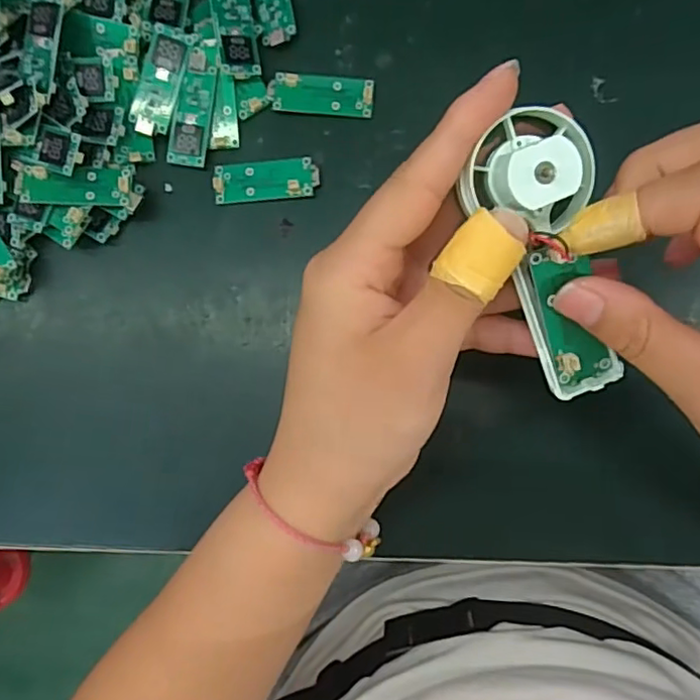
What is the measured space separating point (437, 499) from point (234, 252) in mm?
152

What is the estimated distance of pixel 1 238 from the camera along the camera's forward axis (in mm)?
292

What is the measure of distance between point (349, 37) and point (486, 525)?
9.62 inches

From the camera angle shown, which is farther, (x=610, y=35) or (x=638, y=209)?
(x=610, y=35)

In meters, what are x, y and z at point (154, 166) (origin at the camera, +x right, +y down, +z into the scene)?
(-0.096, -0.090, 0.303)

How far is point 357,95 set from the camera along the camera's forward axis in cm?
29.5

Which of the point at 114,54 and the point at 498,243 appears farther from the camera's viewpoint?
the point at 114,54

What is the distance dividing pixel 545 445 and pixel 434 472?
0.053 meters

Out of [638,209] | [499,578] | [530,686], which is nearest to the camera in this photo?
[638,209]

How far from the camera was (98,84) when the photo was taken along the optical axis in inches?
11.19

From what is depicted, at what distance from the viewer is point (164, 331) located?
29.8 centimetres

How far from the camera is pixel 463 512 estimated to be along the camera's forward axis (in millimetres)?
282

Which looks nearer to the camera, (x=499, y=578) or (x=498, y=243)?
(x=498, y=243)

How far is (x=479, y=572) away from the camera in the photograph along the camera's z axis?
376 millimetres

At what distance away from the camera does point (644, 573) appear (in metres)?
0.397

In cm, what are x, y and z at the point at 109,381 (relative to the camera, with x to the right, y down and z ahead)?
(-11.6, 1.5, 30.0)

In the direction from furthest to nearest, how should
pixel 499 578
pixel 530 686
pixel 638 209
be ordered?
pixel 499 578 > pixel 530 686 > pixel 638 209

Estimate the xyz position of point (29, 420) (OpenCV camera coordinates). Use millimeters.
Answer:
(-155, 34, 302)

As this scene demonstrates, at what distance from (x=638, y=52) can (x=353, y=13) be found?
0.457ft

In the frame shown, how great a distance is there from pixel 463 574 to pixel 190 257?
249 mm

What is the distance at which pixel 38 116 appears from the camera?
0.923ft

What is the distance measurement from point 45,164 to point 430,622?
31.3 centimetres

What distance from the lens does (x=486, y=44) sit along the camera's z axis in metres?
0.294
